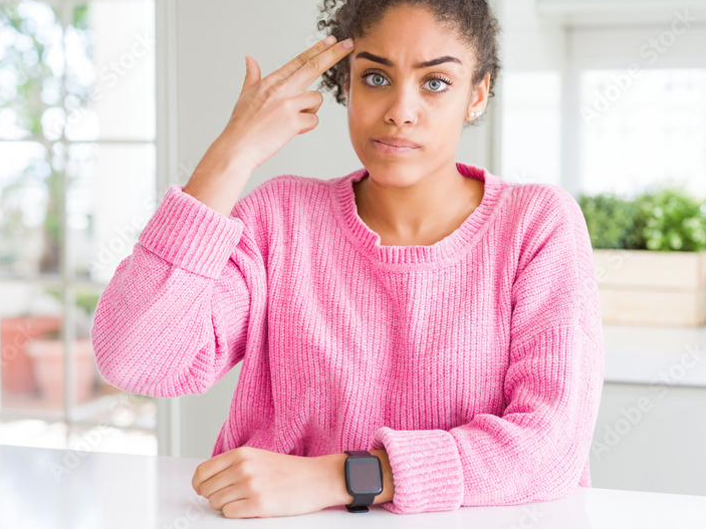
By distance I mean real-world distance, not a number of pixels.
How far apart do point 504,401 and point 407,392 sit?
0.12 metres

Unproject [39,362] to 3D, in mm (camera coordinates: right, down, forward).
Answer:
(-1323, 415, 3641)

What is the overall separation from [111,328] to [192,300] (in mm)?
106

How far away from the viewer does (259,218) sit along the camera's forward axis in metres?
1.20

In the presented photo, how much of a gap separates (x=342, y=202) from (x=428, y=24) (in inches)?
10.9

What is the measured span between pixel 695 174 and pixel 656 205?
31 cm

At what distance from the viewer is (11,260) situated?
3.87 metres

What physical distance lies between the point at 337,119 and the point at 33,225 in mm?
2319

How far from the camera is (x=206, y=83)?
6.56ft

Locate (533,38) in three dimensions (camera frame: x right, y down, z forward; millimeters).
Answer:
(431, -539, 2039)

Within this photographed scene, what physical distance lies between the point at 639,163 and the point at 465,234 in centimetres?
144

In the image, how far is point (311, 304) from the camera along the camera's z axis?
1137 millimetres

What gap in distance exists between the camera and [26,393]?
381cm

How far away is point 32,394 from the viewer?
3.77 meters

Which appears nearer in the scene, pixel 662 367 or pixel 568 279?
pixel 568 279

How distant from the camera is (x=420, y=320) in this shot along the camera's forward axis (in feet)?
3.60

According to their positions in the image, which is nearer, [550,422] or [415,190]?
[550,422]

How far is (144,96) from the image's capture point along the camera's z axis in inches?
123

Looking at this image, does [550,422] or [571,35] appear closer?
[550,422]

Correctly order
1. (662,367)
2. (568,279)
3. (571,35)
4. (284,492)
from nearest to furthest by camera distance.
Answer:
(284,492) < (568,279) < (662,367) < (571,35)

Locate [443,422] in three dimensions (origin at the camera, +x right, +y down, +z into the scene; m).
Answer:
(0.11, 0.20, 1.08)

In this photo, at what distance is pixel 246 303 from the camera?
116 cm

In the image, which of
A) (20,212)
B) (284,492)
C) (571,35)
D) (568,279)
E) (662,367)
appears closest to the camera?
(284,492)
